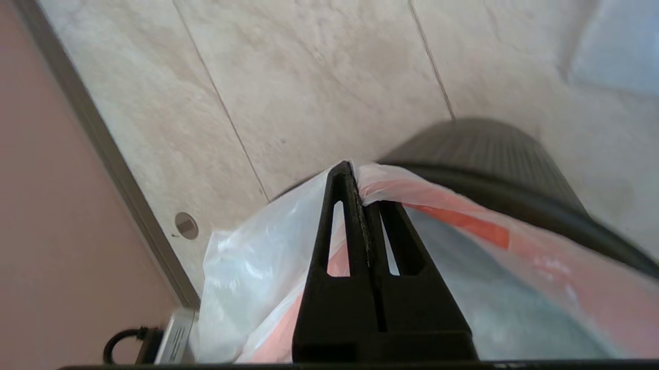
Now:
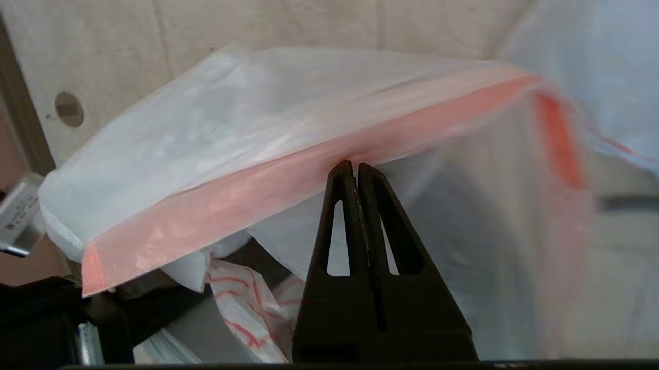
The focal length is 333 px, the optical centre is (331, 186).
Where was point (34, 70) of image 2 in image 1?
[156, 201]
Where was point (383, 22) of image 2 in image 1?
[435, 62]
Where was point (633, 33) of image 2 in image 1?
out of view
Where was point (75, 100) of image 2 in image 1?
[189, 217]
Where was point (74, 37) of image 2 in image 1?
[178, 167]
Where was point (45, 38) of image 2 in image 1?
[159, 175]
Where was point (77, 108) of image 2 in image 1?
[192, 223]
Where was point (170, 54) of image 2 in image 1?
[251, 156]
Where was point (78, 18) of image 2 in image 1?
[177, 151]
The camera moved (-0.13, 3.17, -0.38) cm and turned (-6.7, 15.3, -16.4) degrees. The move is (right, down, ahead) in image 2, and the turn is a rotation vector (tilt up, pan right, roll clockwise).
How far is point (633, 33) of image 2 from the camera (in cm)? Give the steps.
In image 1: out of view, so can't triangulate
Depth by eye ≈ 25.3 cm
